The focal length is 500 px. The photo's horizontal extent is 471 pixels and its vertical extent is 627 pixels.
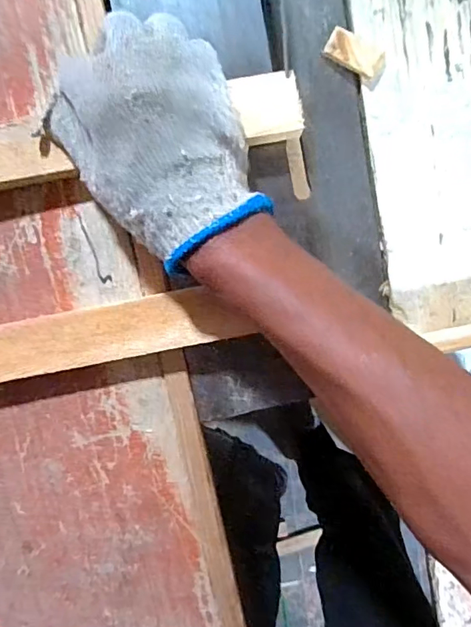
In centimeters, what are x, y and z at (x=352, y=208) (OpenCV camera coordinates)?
(8.2, -7.3, 35.0)

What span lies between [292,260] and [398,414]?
0.098m

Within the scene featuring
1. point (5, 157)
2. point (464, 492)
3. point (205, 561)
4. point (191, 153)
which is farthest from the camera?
point (205, 561)

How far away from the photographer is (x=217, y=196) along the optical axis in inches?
10.94

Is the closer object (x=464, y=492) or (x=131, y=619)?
(x=464, y=492)

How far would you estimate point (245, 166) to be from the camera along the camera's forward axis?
0.306 m

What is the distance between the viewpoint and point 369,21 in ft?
1.106

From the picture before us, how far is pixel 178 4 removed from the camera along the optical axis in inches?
13.25

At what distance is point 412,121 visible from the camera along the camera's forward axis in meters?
0.343

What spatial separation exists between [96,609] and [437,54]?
45.9cm

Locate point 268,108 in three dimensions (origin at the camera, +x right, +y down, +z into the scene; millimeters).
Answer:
(22, -129, 321)

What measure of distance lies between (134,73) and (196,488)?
26.3 cm

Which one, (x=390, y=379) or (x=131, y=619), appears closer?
(x=390, y=379)

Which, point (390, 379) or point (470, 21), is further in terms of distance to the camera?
point (470, 21)

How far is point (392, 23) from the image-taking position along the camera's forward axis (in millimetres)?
337

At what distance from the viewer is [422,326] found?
1.153 feet

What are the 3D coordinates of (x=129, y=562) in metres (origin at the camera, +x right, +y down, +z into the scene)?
(-0.077, 0.182, 0.354)

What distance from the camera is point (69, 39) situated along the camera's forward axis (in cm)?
33.4

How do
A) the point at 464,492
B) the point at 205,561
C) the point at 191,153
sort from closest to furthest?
1. the point at 464,492
2. the point at 191,153
3. the point at 205,561

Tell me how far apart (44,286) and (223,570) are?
23.8cm

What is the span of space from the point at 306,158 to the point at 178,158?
0.373 feet

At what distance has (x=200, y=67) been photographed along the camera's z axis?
292 millimetres

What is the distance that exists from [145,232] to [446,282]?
212 mm
